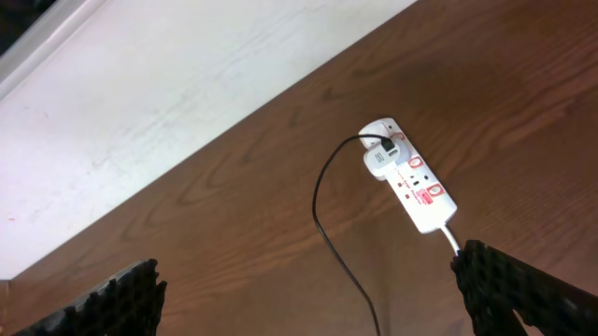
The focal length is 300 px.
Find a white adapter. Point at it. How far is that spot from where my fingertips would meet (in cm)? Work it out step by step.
Where the fingertips would meet: pixel (295, 277), depth ~ 9.5 cm
White adapter: pixel (395, 163), depth ~ 47.0 cm
Ahead = object depth - fingertip depth = 47.0 - 9.5 = 37.5 cm
Right of the fingertips ~ 15.4 cm
Down from the fingertips ~ -3.9 cm
Distance = sqrt(ahead**2 + right**2 + down**2) = sqrt(37.5**2 + 15.4**2 + (-3.9)**2) = 40.7 cm
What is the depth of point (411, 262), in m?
0.46
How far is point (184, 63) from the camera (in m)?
0.56
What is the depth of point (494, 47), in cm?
51.9
